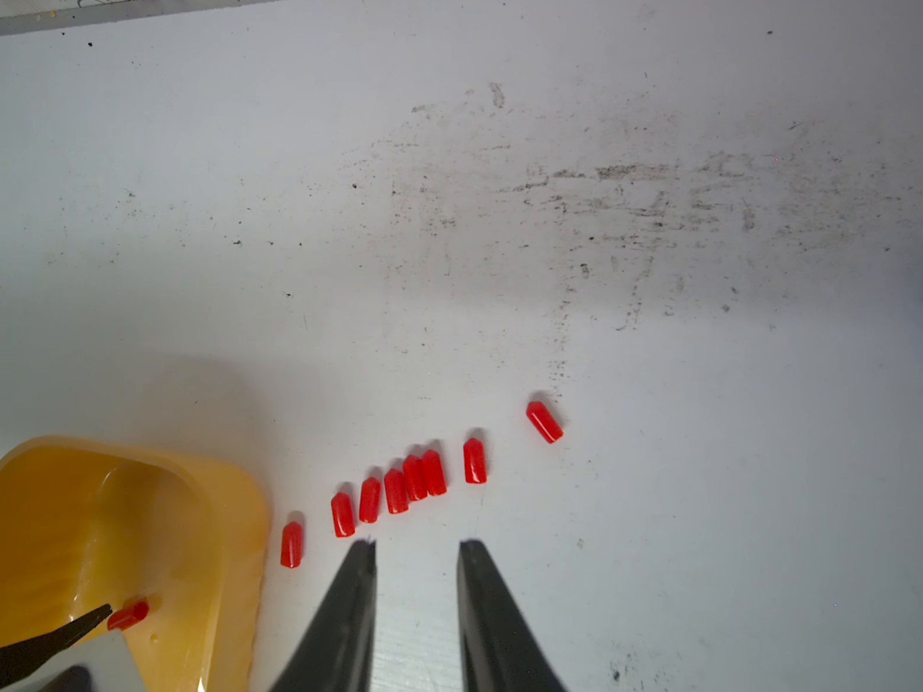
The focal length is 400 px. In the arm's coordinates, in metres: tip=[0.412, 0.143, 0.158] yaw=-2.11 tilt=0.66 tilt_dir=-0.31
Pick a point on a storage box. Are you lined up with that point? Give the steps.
Storage box: at (43, 505)
Spot straight below the gripper: (452, 474)
Error right in the picture ≈ -0.260 m
Error up in the picture ≈ -0.023 m
Picture right, in the arm's axes = (cos(yaw), sin(yaw)) = (cos(-2.11), sin(-2.11)) = (-0.513, -0.858)
Picture up, in the arm's axes = (-sin(yaw), cos(yaw)) = (0.858, -0.513)
Move = error right · picture right + error up · picture up = -0.260 · (-0.513, -0.858) + (-0.023) · (0.858, -0.513) = (0.114, 0.235) m
New position = tip + move = (0.412, 0.143) + (0.114, 0.235) = (0.526, 0.378) m
Length of the move = √(0.114² + 0.235²) = 0.261 m
Lined up (within 0.02 m)? 0.261 ≥ 0.02, so no
